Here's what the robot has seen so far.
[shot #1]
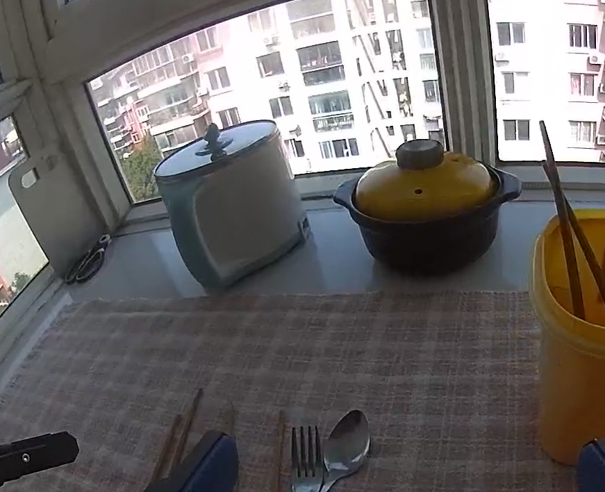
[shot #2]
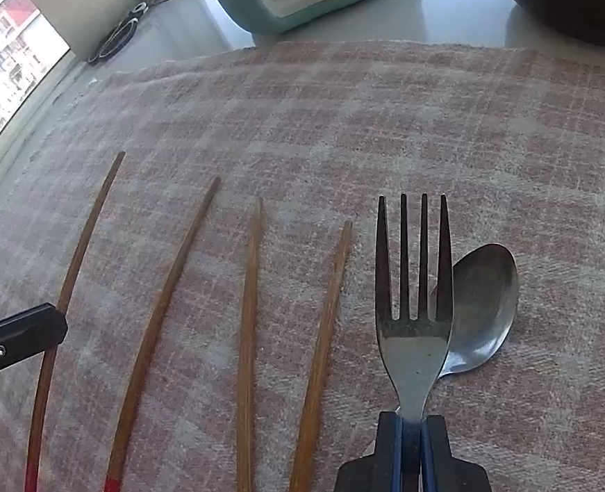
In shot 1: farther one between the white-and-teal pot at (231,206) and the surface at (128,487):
the white-and-teal pot at (231,206)
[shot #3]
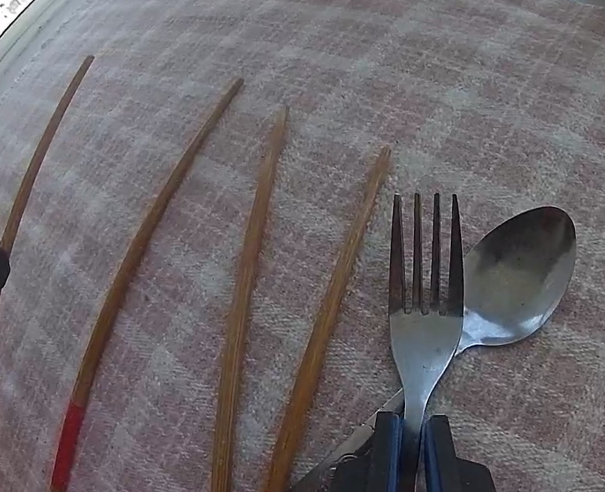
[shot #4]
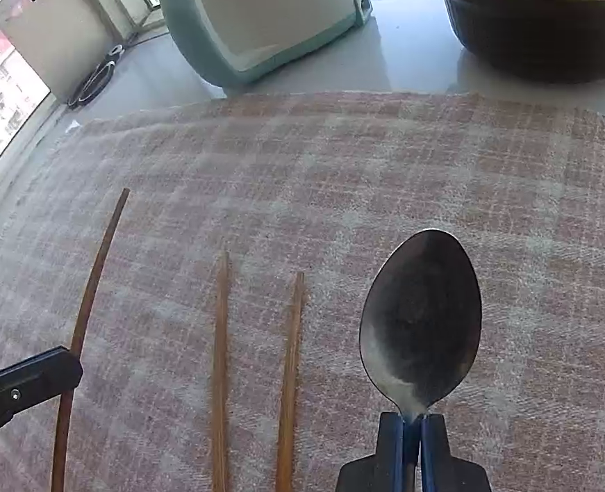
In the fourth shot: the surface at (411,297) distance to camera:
0.123 metres
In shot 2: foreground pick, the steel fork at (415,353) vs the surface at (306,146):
the steel fork at (415,353)
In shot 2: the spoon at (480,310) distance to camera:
0.142 metres
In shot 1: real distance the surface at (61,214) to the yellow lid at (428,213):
0.690 metres
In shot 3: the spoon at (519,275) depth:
0.121 metres
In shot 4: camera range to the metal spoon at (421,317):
0.119 metres
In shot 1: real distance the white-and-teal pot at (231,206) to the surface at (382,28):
0.306 metres
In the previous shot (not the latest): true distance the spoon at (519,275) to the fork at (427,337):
0.035 metres
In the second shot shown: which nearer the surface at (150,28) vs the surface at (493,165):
the surface at (493,165)
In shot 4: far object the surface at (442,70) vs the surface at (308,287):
the surface at (442,70)
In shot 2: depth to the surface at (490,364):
0.140 metres
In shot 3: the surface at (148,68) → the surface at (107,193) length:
0.099 metres
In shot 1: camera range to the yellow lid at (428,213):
0.385 metres
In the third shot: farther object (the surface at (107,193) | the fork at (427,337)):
the surface at (107,193)
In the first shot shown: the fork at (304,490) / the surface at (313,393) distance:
0.092 metres
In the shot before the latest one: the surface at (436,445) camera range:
0.092 metres
